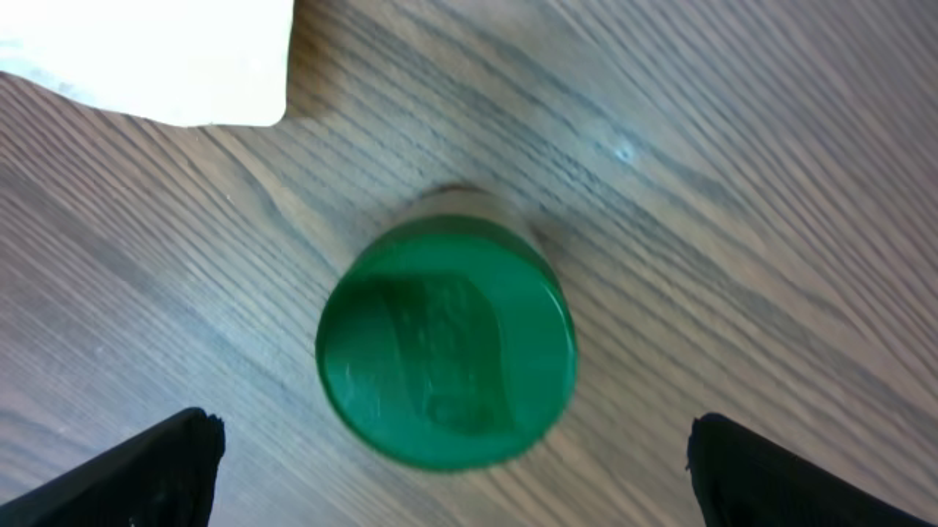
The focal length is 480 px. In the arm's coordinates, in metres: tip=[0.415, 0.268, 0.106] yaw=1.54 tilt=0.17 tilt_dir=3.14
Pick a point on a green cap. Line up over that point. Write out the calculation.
Green cap: pixel (447, 346)
Spot straight below the gripper: (465, 383)
Error right in the image ≈ -0.004 m
Error up in the image ≈ 0.010 m
Image right, in the arm's axes = (cos(yaw), sin(yaw)) = (cos(1.54), sin(1.54)) = (0.031, 1.000)
Image up, in the arm's axes = (-sin(yaw), cos(yaw)) = (-1.000, 0.031)
Move = error right × image right + error up × image up = -0.004 × (0.031, 1.000) + 0.010 × (-1.000, 0.031) = (-0.010, -0.004) m
Target = tip + move = (0.415, 0.268) + (-0.010, -0.004) = (0.405, 0.264) m
Length of the move = √((-0.010)² + (-0.004)²) = 0.011 m
Lined up before moving (within 0.02 m)? 0.011 < 0.02, so yes
